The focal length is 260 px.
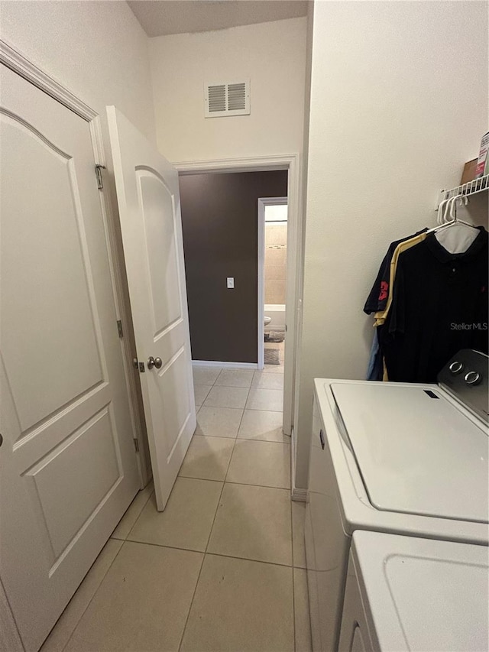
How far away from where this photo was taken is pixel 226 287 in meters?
3.11

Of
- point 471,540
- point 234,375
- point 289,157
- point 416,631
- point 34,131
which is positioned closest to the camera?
point 416,631

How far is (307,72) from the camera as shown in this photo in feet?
4.31

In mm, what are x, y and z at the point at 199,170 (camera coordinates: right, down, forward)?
(-300, -1045, 1725)

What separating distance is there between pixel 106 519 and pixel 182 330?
112 centimetres

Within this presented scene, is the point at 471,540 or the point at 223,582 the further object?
the point at 223,582

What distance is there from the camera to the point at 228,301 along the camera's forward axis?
3.16 m

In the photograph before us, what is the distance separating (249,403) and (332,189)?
206 cm

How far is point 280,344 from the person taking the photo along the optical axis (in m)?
4.35

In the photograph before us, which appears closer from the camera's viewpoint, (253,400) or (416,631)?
(416,631)

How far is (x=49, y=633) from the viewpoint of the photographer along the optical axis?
1.01 m

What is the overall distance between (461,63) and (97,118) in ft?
4.88

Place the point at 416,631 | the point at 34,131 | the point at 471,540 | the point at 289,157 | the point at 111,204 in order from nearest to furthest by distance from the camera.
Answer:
the point at 416,631 → the point at 471,540 → the point at 34,131 → the point at 111,204 → the point at 289,157

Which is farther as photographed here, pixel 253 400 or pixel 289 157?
pixel 253 400

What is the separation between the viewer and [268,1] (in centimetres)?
135

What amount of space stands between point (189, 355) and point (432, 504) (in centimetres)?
171

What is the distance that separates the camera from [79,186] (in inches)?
43.0

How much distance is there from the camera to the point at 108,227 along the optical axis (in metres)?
1.28

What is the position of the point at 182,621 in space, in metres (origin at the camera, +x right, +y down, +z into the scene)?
(-0.26, 1.21, 1.05)

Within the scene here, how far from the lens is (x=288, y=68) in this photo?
1.52 meters

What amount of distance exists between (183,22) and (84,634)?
2.99 meters

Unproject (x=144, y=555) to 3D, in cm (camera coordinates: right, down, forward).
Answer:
(-51, 115, 129)

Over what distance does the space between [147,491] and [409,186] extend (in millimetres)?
2180
